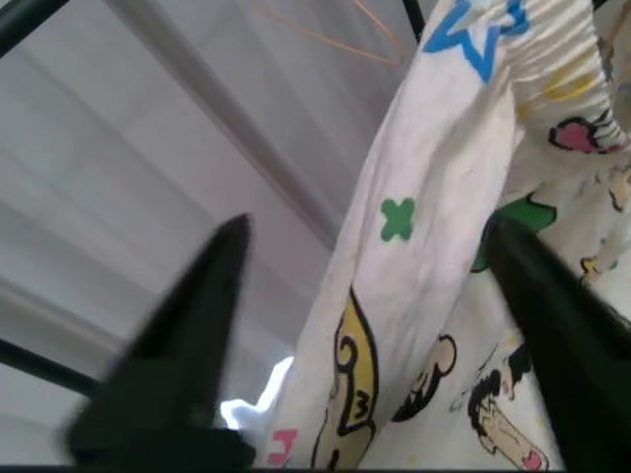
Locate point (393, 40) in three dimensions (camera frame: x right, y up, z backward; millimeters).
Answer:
(218, 544, -1168)

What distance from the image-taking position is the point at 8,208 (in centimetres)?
76.7

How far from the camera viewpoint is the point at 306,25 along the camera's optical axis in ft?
3.28

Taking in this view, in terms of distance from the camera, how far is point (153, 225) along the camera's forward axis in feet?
3.07

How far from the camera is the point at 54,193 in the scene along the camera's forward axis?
801mm

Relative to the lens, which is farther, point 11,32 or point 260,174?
point 260,174

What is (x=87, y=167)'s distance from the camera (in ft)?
2.68

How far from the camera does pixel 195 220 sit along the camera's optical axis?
996 mm

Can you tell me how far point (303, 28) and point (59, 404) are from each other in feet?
3.28

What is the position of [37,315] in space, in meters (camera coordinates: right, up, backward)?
(-0.548, -0.157, -0.861)

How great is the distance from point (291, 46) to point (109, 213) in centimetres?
54.6

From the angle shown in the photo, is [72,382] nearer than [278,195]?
Yes

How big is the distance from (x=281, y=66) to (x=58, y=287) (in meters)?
0.67

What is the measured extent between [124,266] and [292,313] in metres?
0.51

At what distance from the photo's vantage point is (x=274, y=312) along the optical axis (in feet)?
4.03

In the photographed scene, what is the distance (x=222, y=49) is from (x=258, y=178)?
0.994 ft

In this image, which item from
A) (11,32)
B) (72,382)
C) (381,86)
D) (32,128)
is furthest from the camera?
(381,86)

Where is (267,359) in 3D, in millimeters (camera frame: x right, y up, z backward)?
(-140, -365, -1275)

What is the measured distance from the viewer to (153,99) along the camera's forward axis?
84.7 cm

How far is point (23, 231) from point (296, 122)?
628 mm

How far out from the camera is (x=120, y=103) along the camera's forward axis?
81.4cm

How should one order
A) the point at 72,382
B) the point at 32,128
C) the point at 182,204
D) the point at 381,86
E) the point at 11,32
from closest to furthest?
the point at 11,32 < the point at 72,382 < the point at 32,128 < the point at 182,204 < the point at 381,86
